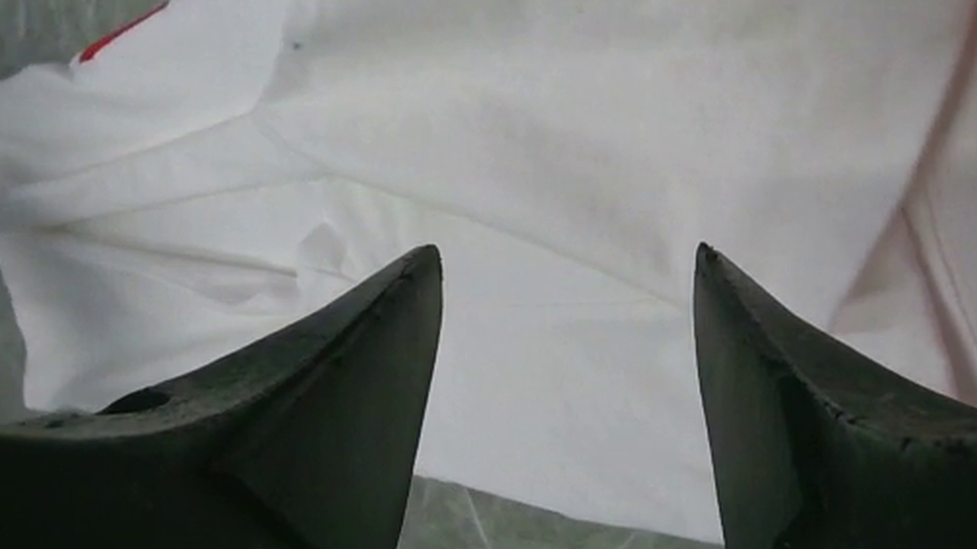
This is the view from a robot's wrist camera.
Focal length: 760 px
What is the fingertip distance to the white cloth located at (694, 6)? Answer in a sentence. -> The gap between the jaw tips and the white cloth located at (694, 6) is about 10.5 cm.
